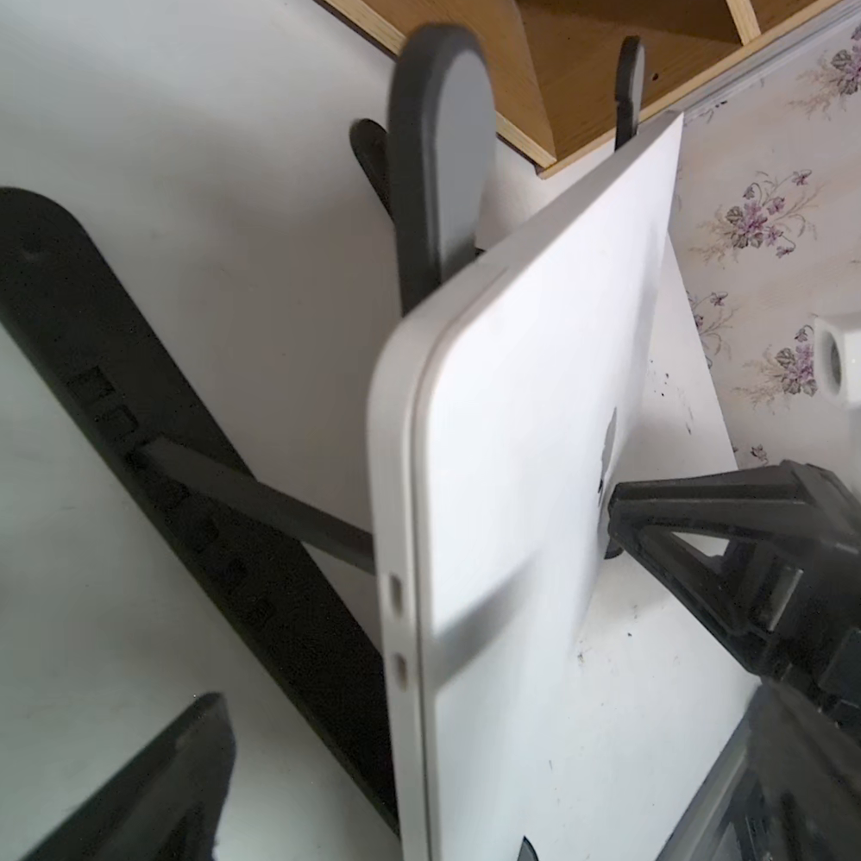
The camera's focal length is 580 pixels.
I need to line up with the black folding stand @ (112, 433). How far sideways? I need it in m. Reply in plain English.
The TCP must translate sideways to align with the black folding stand @ (112, 433), by 0.101 m left.
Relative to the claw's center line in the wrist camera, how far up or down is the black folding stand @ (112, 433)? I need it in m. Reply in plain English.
In end-effector coordinates, the vertical delta from the gripper's pointing axis to the black folding stand @ (112, 433) is 0.010 m up.
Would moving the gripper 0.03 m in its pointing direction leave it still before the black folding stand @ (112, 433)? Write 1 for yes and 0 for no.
1
